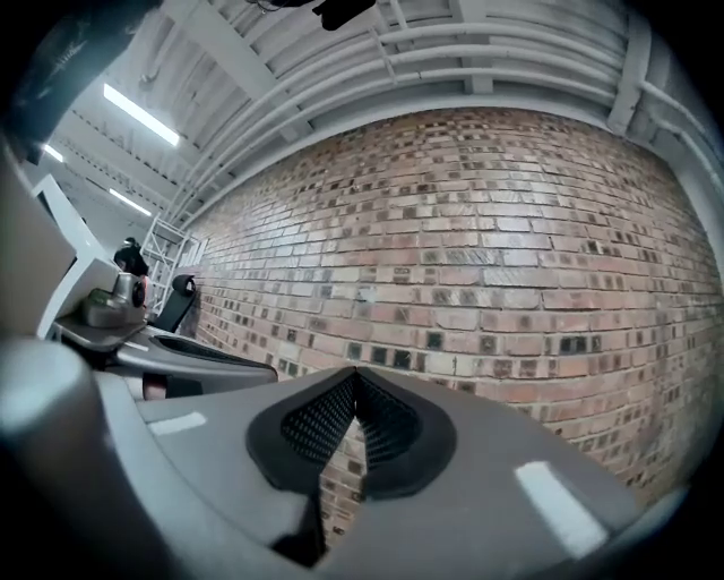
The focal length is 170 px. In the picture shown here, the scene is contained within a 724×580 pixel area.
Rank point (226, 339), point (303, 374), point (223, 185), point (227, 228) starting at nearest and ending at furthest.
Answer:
point (303, 374) → point (226, 339) → point (227, 228) → point (223, 185)

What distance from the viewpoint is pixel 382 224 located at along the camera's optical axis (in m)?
0.572

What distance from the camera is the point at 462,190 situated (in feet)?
1.620

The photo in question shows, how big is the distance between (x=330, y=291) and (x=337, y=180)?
1.859 ft

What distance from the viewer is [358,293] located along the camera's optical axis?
52.6 centimetres

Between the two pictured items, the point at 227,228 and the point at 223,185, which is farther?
the point at 223,185

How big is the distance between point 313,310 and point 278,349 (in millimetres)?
210

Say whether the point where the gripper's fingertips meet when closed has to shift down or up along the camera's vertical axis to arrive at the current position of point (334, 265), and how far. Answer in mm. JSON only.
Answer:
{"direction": "up", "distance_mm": 122}

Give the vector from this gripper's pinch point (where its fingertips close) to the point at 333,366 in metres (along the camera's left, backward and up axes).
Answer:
(0.076, -0.377, -0.192)

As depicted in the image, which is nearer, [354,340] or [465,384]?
[465,384]

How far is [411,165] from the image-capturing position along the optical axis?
614 mm

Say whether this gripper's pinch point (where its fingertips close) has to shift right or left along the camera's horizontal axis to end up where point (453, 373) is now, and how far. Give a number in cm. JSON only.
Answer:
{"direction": "right", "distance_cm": 23.1}

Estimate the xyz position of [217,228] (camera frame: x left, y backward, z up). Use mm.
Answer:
(1349, -1295, 538)

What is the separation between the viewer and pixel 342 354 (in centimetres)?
48.4

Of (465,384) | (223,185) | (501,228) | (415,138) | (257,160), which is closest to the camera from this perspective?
(465,384)

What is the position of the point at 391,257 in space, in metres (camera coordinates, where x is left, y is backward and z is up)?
(-0.097, -0.519, 0.085)

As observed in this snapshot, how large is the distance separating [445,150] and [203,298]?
5.626 feet

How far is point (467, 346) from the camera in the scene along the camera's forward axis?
366 mm

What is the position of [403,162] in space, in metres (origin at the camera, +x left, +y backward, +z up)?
(-0.184, -0.635, 0.530)

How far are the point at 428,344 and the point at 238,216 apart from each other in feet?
5.033

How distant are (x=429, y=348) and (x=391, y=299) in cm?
16.5

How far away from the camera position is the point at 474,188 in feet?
1.566

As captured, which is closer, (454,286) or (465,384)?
(465,384)

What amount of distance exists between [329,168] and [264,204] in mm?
518

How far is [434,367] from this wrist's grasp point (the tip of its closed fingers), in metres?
0.367

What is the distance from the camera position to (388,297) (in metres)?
0.485

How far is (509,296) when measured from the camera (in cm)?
35.6
